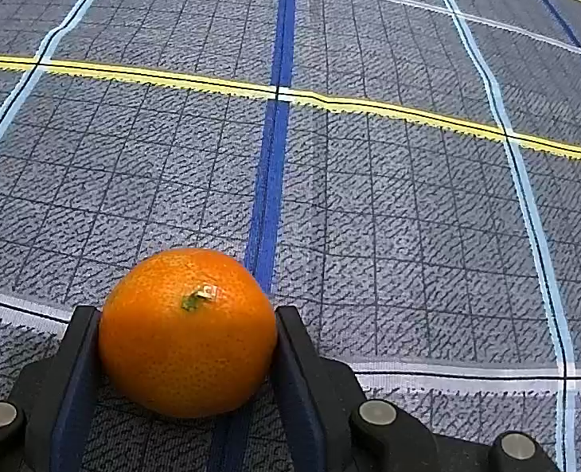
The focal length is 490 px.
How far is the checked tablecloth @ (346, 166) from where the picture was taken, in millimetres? 171 mm
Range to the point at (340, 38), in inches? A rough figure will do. 9 in
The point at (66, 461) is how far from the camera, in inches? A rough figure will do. 3 in
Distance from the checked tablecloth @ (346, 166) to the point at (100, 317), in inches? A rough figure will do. 4 in
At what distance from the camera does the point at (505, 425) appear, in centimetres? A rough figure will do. 13 cm
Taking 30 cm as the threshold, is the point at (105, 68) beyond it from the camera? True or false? false
